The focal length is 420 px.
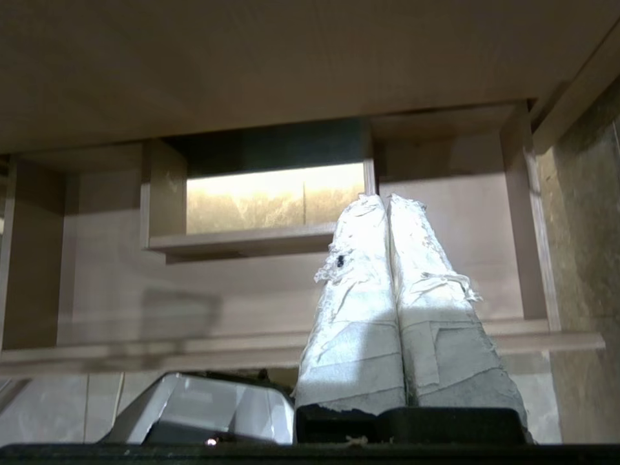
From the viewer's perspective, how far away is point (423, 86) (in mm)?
556

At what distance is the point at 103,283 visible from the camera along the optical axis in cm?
88.4

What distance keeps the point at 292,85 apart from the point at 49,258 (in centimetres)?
63.9

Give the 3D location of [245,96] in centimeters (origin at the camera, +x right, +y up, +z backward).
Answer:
(-8.5, 18.4, -57.5)

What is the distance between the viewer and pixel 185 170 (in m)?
0.894

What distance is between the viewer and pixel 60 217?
2.978 feet

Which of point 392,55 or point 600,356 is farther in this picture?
point 600,356

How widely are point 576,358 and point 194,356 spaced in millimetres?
720

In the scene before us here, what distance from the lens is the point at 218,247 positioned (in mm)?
781

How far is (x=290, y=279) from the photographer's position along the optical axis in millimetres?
813

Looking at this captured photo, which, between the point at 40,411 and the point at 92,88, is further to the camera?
the point at 40,411

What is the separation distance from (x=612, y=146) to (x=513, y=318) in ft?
1.061

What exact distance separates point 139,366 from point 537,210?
2.145ft

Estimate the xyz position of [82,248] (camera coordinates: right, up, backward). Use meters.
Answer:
(-0.467, -0.034, -0.908)

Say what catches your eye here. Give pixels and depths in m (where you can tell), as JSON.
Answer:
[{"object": "boxed rectangular cutout", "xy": [257, 199]}, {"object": "beige counter", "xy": [257, 59], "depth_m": 0.492}]

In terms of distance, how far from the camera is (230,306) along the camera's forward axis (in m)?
0.826

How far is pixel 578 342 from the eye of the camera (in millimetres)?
523

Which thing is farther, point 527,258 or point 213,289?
point 213,289
